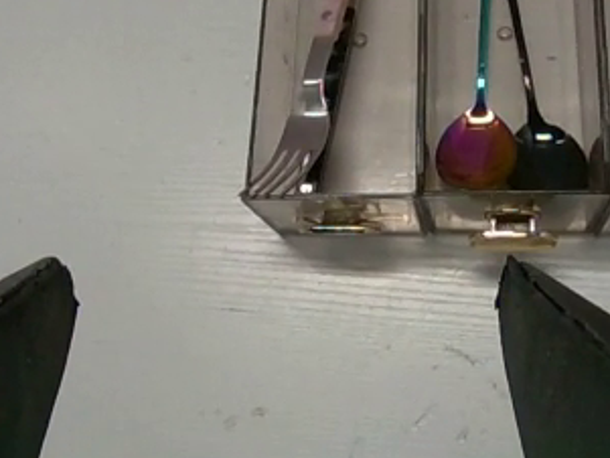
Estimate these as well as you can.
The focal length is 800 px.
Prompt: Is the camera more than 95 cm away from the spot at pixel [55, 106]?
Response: No

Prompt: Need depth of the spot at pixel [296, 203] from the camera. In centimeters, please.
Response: Its depth is about 36.4 cm.

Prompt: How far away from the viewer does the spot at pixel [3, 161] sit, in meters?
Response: Maybe 0.465 m.

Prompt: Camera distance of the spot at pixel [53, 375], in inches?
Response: Approximately 5.5 in.

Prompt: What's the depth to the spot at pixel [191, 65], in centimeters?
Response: I'd say 45.5 cm.

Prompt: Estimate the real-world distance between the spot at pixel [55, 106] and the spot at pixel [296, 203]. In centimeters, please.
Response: roughly 18.7 cm

